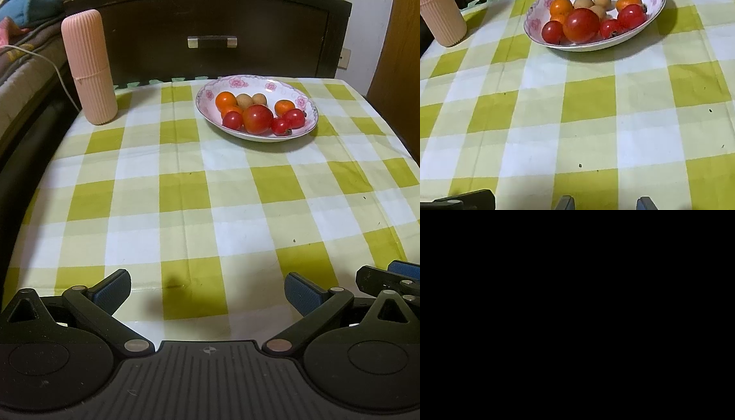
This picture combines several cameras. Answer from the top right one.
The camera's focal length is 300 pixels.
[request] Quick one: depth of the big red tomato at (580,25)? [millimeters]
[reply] 318
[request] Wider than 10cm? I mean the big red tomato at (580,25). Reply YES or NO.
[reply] NO
